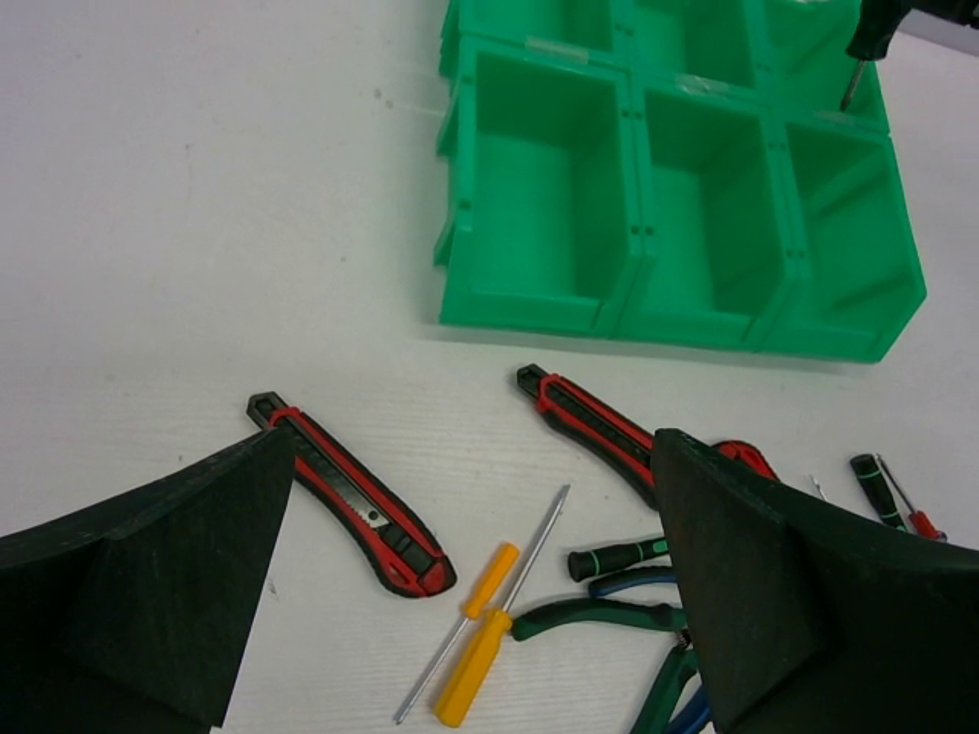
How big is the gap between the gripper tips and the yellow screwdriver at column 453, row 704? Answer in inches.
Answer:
about 10 inches
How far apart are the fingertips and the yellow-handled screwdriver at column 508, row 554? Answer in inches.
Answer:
about 9 inches
